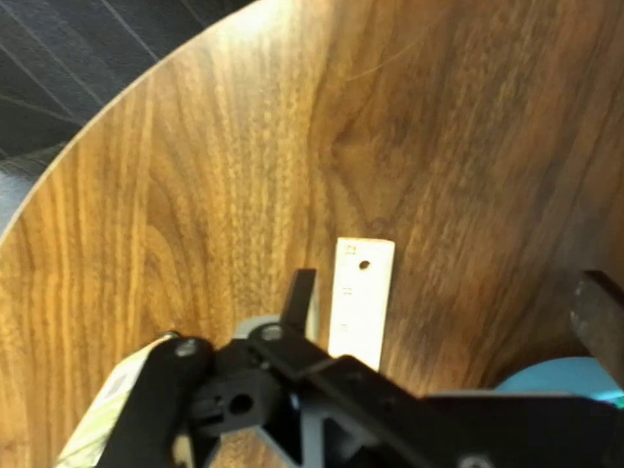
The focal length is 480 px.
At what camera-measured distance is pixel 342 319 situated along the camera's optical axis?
0.280 metres

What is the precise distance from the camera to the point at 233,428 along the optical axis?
11.8cm

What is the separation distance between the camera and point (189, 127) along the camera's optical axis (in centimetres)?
23.9

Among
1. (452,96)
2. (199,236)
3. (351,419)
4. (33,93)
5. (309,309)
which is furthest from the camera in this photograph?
(33,93)

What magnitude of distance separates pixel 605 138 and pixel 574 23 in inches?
2.41

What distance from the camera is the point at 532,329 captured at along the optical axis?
28.4 centimetres

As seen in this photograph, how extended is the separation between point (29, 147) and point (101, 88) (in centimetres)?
26.2

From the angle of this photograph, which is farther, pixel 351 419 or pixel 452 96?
pixel 452 96

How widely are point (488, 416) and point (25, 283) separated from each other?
10.49 inches

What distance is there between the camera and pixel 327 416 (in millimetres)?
91

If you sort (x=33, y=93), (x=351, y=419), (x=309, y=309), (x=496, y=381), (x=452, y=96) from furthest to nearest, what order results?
(x=33, y=93) → (x=496, y=381) → (x=452, y=96) → (x=309, y=309) → (x=351, y=419)

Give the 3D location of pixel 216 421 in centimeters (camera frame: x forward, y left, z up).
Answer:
(11.5, 2.2, -4.4)

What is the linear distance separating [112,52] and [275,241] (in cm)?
115.3

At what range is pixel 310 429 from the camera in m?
0.098

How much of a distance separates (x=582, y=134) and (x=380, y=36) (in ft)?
0.381

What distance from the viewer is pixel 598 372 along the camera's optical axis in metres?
0.248

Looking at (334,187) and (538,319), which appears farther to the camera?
(538,319)

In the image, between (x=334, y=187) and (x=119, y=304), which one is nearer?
(x=334, y=187)

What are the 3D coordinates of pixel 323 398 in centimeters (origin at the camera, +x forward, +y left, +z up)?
(8.9, -0.2, -3.0)

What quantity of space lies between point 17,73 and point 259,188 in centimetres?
126.7

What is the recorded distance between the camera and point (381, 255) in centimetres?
26.2

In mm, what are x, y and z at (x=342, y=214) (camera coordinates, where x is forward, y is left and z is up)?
(256, -17, 11)

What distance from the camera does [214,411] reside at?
4.44 inches
